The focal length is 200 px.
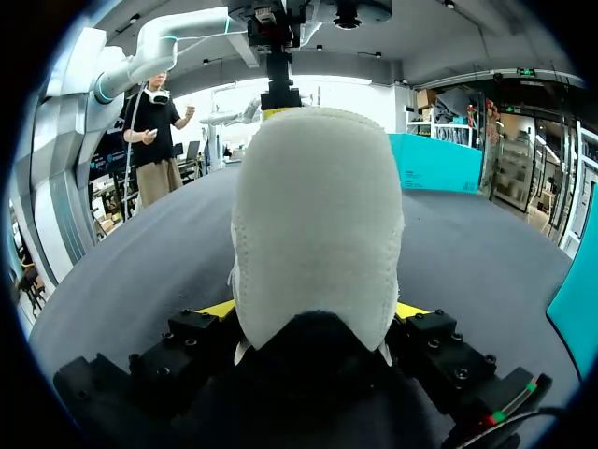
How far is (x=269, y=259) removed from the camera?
6.2 centimetres

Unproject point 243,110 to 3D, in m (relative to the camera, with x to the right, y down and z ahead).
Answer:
(-0.666, -1.128, 1.527)

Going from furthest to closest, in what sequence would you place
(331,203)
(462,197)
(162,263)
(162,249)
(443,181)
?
1. (443,181)
2. (462,197)
3. (162,249)
4. (162,263)
5. (331,203)

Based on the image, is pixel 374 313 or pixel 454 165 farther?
pixel 454 165

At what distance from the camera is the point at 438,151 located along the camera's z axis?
0.384 m

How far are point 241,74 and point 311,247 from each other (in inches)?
214.85

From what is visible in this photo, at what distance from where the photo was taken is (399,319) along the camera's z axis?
8.0 centimetres

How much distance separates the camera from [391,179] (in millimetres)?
65

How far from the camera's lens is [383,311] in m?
0.067

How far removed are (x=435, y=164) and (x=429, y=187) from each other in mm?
63

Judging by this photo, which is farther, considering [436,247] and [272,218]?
[436,247]

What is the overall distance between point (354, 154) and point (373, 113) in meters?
5.255

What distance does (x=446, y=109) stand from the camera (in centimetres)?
248.4

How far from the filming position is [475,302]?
11.9 centimetres

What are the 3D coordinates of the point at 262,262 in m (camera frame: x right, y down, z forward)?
(-0.017, 0.011, 0.063)

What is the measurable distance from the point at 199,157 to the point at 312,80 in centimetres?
347.4

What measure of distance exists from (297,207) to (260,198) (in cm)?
1.3

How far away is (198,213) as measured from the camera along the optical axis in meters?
0.317

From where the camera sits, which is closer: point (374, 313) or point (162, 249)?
point (374, 313)

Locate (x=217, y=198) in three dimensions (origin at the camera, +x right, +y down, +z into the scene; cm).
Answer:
(-21.4, -7.0, 39.5)

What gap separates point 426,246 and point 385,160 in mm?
182

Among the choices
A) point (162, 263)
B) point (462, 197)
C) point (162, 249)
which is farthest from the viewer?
point (462, 197)

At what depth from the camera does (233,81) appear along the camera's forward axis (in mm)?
3534
